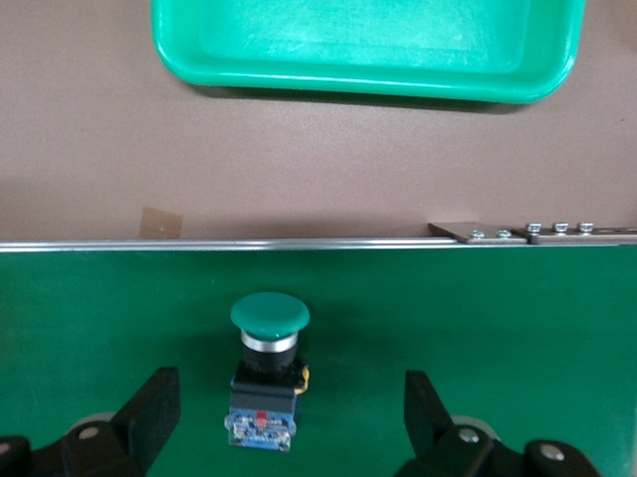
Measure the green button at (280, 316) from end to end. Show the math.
True span ≈ 3.9 cm
Edges: (231, 316), (309, 316)
Span in the image = 309 - 231 = 78 px
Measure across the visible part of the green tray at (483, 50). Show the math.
True span ≈ 24.8 cm
Edges: (158, 51), (575, 51)
Span in the image = 575 - 158 = 417 px
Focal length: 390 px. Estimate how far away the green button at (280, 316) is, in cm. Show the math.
Depth = focal length × true span / span in the image = 390 × 3.9 / 78 = 19.5 cm
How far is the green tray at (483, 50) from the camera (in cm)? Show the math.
Depth = focal length × true span / span in the image = 390 × 24.8 / 417 = 23.2 cm
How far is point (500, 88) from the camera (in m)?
0.23
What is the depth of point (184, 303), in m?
0.21
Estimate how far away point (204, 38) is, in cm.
24.8
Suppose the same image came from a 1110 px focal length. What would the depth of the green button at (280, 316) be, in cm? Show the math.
Depth = focal length × true span / span in the image = 1110 × 3.9 / 78 = 55.5 cm
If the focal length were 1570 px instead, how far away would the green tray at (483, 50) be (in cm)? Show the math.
Depth = focal length × true span / span in the image = 1570 × 24.8 / 417 = 93.4 cm
